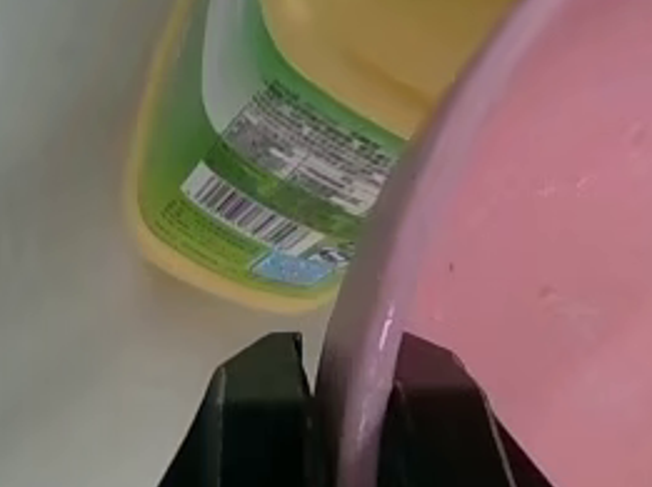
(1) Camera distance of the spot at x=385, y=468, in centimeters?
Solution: About 7.1 cm.
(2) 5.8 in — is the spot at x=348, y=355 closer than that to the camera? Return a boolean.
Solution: True
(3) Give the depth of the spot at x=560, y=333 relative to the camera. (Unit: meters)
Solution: About 0.129 m.
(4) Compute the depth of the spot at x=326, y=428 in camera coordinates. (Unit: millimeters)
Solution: About 74 mm.
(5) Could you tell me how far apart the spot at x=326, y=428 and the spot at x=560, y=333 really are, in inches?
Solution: About 2.5 in.
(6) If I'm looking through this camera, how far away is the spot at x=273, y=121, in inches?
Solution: About 5.8 in.
